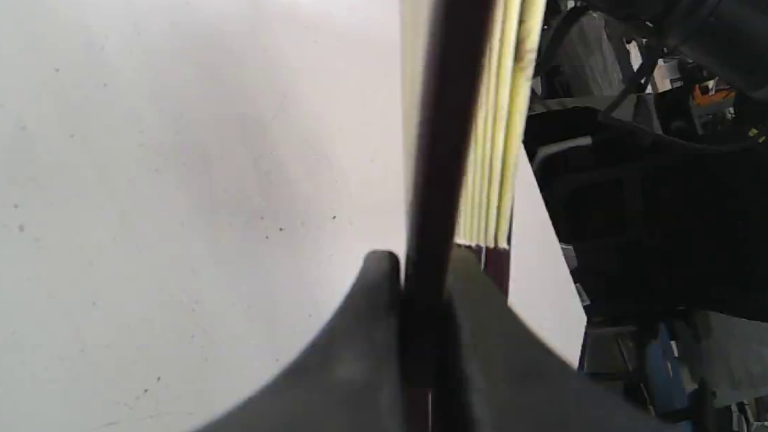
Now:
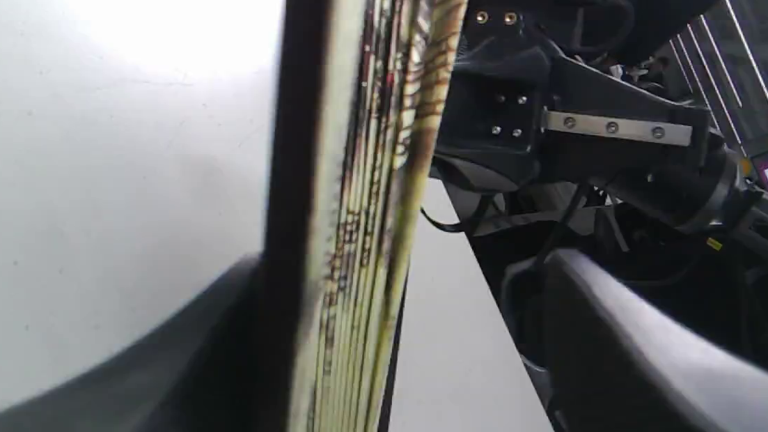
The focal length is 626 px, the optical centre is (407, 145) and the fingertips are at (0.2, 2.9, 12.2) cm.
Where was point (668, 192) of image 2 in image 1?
[748, 52]
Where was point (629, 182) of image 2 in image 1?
[707, 40]
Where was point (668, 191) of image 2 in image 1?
[748, 52]
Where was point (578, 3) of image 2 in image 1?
out of view
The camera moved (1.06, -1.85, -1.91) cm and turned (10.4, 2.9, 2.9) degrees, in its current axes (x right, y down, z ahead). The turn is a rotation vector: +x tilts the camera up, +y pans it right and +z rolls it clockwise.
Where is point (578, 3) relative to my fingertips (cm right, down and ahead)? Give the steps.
In image 1: out of view, so can't triangulate
Depth: about 26.1 cm
Right of the camera = (x - centre x) * depth / focal length = (578 - 407) * 26.1 / 626 = 7.1 cm
Down from the camera = (y - centre y) * depth / focal length = (3 - 145) * 26.1 / 626 = -5.9 cm
From the fingertips = (right, down, depth) - fingertips = (7.1, -5.9, 26.1) - (0.2, 2.9, 12.2) = (6.9, -8.8, 13.9) cm
Is that point where the fingertips would close? no
